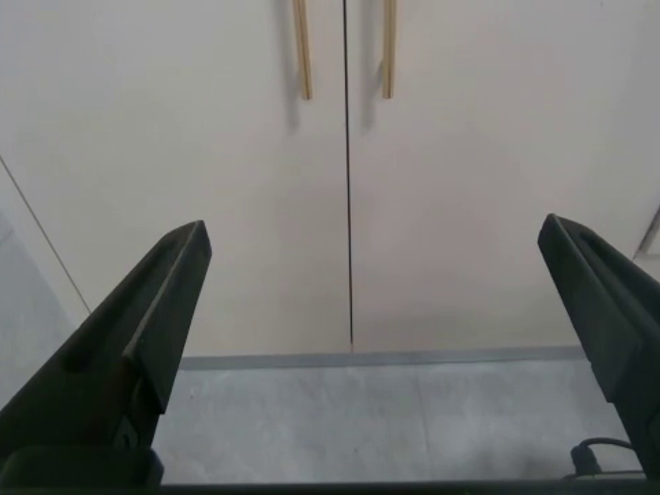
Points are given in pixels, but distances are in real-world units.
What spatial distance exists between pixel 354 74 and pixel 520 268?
1.162 ft

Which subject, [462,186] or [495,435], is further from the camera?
[495,435]

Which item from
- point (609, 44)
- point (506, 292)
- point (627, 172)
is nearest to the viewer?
point (609, 44)

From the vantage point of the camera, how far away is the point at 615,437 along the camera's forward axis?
0.696 meters

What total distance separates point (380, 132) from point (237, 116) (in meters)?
0.150

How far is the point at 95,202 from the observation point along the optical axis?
526mm

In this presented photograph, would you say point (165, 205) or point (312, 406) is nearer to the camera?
point (165, 205)

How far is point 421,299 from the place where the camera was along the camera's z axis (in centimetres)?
63.8

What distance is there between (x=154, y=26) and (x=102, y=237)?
27.5cm

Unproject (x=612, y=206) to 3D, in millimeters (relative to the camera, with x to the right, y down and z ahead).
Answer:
(352, -51, 538)

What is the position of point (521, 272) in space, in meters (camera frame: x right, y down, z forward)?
(0.266, 0.036, 0.607)

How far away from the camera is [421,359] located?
0.817m

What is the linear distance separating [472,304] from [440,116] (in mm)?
305

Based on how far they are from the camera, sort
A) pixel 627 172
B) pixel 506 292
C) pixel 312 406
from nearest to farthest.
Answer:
1. pixel 627 172
2. pixel 506 292
3. pixel 312 406

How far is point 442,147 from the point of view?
0.484 m

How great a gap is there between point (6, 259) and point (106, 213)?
0.491 ft

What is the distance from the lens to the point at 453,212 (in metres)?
0.541

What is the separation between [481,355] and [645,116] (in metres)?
0.490

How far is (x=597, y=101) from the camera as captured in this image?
1.480 ft

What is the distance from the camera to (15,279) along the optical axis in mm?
574

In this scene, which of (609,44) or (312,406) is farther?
(312,406)

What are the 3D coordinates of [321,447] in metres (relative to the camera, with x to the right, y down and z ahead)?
(-0.015, 0.324, 0.709)

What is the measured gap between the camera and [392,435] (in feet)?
2.366
